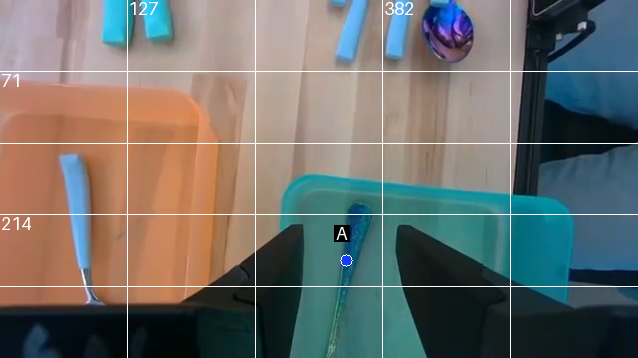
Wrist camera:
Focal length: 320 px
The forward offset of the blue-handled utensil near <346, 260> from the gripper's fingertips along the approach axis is 13 cm.
